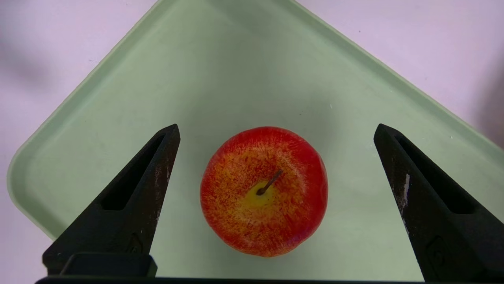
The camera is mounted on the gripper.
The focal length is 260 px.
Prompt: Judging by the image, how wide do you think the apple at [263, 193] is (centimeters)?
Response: Close to 7.2 centimeters.

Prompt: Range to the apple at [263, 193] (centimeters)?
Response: Somewhere near 14.6 centimeters.

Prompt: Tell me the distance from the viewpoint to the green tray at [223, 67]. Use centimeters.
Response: Roughly 22.2 centimeters.

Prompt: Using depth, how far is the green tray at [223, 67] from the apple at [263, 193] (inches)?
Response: I'd say 5.0 inches.

